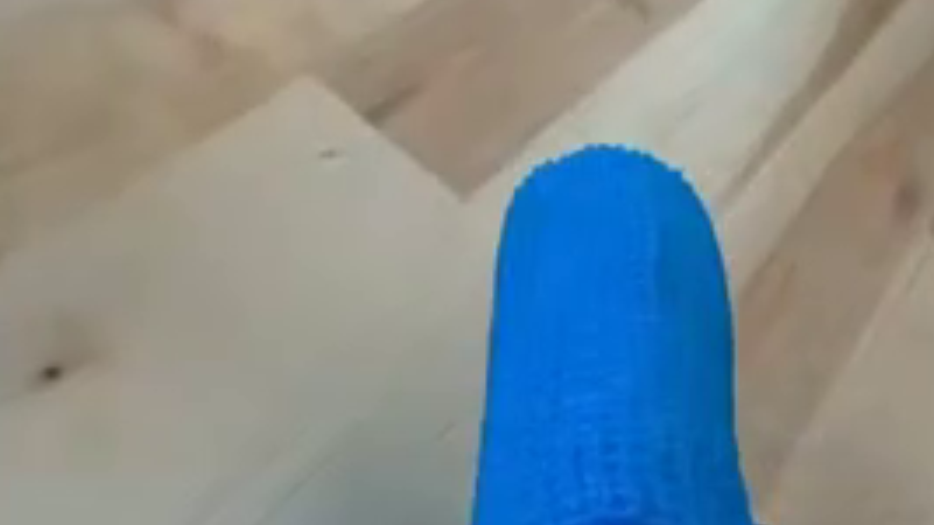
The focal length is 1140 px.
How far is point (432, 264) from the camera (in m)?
0.231
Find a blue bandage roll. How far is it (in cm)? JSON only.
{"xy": [613, 498], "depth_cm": 9.6}
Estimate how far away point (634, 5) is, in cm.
30.7
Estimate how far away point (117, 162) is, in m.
0.213
